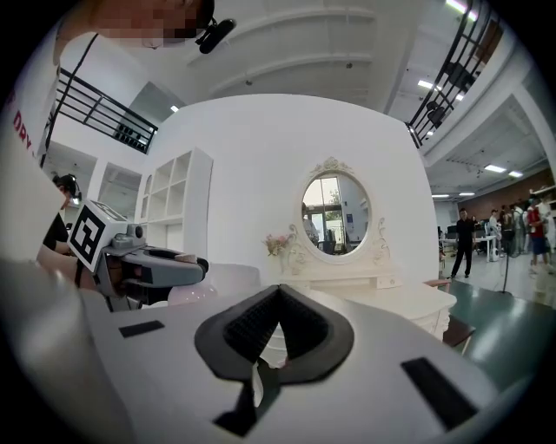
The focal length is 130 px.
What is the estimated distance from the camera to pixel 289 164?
0.95 m

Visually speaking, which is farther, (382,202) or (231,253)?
(231,253)

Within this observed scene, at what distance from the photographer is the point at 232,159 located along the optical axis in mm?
1128

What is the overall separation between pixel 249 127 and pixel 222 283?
146.3cm

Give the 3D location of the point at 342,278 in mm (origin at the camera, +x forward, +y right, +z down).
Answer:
(711, 384, 351)

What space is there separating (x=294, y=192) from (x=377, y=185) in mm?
576

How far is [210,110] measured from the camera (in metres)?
1.42

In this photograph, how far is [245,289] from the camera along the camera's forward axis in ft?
2.90

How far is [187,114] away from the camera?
1.65 m

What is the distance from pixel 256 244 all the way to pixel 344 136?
3.514 feet

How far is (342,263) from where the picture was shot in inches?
29.73

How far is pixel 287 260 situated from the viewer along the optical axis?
85.1 cm

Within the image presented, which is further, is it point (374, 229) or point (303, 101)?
point (303, 101)

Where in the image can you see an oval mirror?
[336,215]

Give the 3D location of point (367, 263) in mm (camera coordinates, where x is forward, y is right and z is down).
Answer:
(715, 559, 268)

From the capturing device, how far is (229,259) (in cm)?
100.9

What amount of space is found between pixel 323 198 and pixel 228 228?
2.569ft

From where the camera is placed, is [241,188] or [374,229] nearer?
[374,229]
